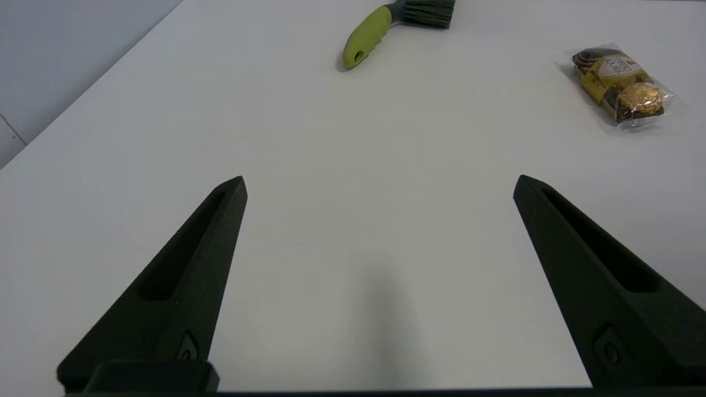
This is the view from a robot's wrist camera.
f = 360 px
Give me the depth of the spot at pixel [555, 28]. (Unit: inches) About 18.7 inches.
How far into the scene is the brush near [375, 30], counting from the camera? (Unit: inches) About 15.8 inches.
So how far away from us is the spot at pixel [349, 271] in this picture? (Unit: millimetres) About 218 millimetres.
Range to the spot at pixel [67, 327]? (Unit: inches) About 7.6 inches.
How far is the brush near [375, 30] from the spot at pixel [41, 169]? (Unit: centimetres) About 34.1 centimetres.
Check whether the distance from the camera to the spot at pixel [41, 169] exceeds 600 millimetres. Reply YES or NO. NO.
